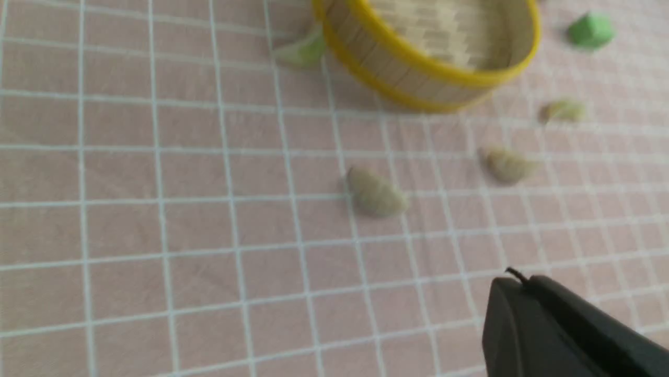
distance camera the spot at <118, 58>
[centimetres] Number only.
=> 35.6
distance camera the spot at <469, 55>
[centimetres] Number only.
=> 46.5
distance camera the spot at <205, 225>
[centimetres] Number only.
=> 34.4
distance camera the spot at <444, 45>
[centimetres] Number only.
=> 46.1
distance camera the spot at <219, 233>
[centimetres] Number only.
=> 34.6
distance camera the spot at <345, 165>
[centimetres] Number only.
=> 40.9
